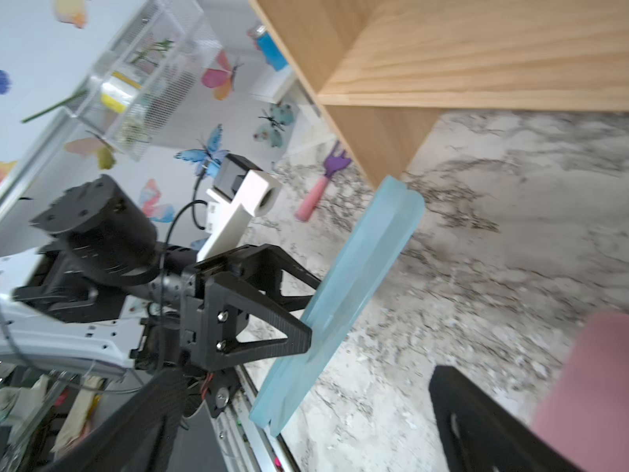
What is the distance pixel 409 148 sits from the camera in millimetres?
460

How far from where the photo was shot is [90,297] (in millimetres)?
221

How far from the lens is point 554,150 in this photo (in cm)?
35.5

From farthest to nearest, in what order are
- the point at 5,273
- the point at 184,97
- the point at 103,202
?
the point at 184,97, the point at 5,273, the point at 103,202

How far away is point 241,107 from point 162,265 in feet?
1.993

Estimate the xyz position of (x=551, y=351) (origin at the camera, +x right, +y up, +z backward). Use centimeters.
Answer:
(22.9, -10.5, -26.9)

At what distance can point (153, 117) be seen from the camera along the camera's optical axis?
1.455 feet

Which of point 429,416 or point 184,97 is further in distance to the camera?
point 184,97

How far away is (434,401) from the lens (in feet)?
0.318

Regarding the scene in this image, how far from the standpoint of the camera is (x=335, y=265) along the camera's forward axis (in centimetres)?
18.3

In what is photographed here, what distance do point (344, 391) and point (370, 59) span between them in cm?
37.7

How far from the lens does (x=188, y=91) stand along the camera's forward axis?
467 mm

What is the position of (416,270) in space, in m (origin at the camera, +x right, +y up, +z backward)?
(0.141, -0.045, -0.380)

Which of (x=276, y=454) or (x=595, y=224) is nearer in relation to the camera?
(x=595, y=224)

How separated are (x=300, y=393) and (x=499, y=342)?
0.234 m

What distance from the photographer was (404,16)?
28.8 centimetres

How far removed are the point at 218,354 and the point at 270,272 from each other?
8.5cm

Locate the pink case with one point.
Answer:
(615, 388)
